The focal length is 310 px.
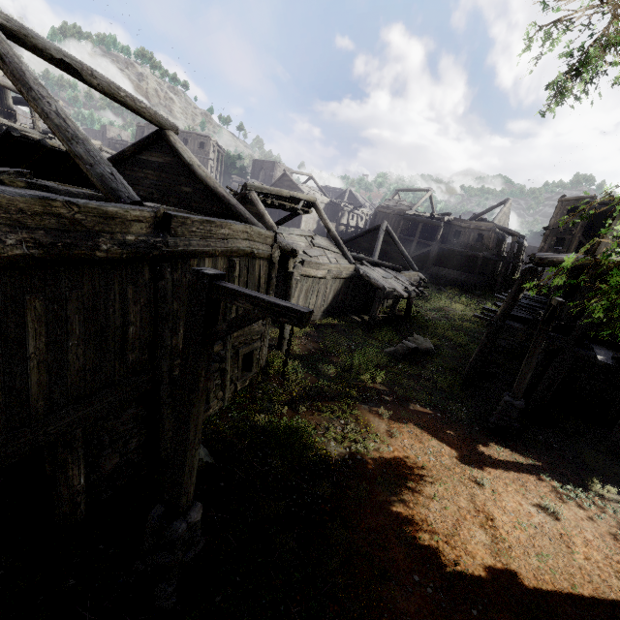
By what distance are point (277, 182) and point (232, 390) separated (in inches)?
1663

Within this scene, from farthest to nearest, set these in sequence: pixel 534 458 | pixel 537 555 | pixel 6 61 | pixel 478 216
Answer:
pixel 478 216, pixel 534 458, pixel 537 555, pixel 6 61

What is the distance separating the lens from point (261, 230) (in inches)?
347

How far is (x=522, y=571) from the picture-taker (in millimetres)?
6035

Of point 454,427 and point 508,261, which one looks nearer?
point 454,427

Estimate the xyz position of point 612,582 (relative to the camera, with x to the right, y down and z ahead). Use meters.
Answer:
(5.95, 5.36, 6.10)

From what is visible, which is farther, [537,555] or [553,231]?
[553,231]

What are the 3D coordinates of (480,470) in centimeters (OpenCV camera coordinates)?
(466, 440, 850)

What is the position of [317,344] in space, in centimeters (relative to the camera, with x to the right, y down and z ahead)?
(34, 159, 1435)

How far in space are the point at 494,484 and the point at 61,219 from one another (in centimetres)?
1062

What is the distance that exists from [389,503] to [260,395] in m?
4.47

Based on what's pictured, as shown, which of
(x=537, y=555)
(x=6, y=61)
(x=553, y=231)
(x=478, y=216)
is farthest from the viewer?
(x=478, y=216)

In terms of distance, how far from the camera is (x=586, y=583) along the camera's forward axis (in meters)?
6.03

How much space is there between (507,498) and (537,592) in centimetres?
221

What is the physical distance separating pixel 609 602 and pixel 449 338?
45.8 feet

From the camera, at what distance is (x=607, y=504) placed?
8055mm

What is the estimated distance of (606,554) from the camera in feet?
21.9

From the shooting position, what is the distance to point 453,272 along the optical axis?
32.4 metres

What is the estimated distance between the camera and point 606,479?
8.89 metres

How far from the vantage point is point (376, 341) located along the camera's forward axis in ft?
53.1

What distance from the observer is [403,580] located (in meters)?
5.44

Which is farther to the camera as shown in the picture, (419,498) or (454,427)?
(454,427)

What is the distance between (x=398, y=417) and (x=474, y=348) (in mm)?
9026
